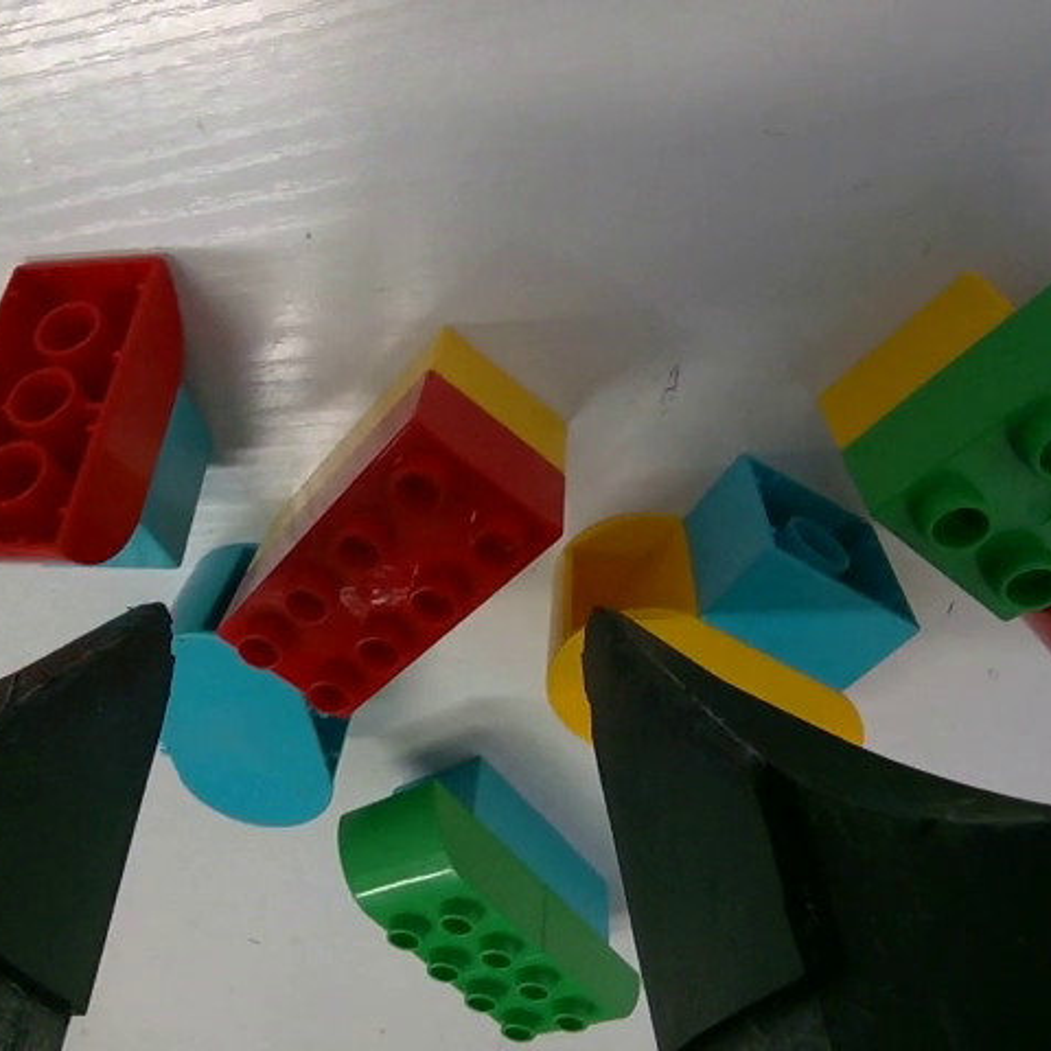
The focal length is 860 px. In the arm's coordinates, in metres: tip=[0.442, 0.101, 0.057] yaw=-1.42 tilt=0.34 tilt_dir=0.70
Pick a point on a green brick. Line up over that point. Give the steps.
Green brick: at (454, 898)
Going straight down, the gripper lands at: (378, 612)
Gap right in the image ≈ 0.015 m
Gap up in the image ≈ -0.088 m
Image right, in the arm's axes = (cos(yaw), sin(yaw)) = (cos(-1.42), sin(-1.42)) = (0.150, -0.989)
Image up, in the arm's axes = (-sin(yaw), cos(yaw)) = (0.989, 0.150)
Move = gap right × image right + gap up × image up = 0.015 × (0.150, -0.989) + (-0.088) × (0.989, 0.150) = (-0.085, -0.028) m
Target = tip + move = (0.442, 0.101) + (-0.085, -0.028) = (0.357, 0.073) m
Distance to move = √((-0.085)² + (-0.028)²) = 0.089 m
Lined up already (within 0.02 m)? 0.089 ≥ 0.02, so no
